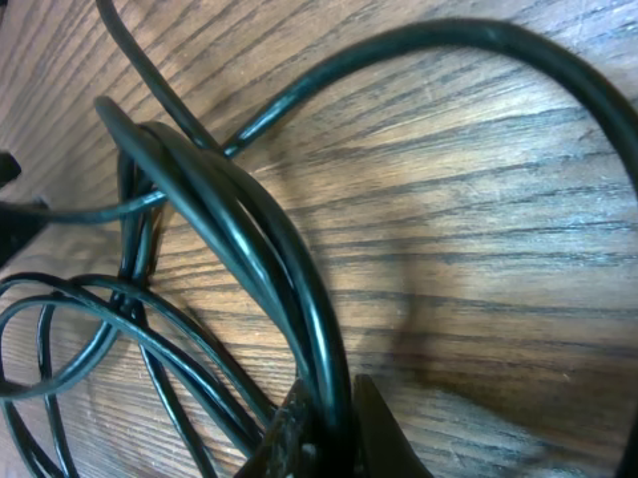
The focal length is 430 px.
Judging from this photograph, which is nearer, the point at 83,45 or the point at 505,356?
the point at 505,356

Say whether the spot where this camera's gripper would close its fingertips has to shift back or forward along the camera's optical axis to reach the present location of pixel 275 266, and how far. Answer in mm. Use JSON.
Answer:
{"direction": "back", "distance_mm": 19}

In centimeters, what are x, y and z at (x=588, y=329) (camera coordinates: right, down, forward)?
(4.9, 1.7, 7.5)

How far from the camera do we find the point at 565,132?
0.238 ft

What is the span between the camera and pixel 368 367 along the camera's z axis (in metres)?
0.11

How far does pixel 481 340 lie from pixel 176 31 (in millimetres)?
126

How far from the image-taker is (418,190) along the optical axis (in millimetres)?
93

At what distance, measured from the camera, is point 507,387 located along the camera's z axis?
8.7cm

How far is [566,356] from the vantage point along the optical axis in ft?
0.26

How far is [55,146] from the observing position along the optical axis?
0.21 meters

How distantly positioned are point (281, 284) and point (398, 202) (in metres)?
0.04

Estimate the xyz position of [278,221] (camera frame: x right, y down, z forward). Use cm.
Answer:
(-0.7, -0.3, 8.1)

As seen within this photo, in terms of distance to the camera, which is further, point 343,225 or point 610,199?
point 343,225

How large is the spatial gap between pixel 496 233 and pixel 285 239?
4.2cm

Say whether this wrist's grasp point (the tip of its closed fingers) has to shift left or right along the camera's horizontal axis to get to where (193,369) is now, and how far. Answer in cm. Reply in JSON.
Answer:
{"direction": "left", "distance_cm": 4.9}

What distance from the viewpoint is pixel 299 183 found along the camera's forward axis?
0.374 feet

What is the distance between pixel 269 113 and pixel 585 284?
0.08 m

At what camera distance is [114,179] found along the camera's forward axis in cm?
17.6

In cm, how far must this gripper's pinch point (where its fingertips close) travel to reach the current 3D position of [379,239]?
3.6

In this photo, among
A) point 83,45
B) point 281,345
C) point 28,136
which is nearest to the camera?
point 281,345

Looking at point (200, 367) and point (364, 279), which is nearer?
point (364, 279)

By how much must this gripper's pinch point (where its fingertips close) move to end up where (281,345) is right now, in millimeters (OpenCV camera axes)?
(-17, -3, 34)

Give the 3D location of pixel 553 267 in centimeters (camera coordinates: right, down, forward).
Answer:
(4.4, 0.5, 7.7)

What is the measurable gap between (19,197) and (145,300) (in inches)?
5.51

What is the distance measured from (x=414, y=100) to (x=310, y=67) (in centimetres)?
3.0

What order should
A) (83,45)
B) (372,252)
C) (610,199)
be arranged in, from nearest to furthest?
1. (610,199)
2. (372,252)
3. (83,45)

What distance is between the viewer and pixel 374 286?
104mm
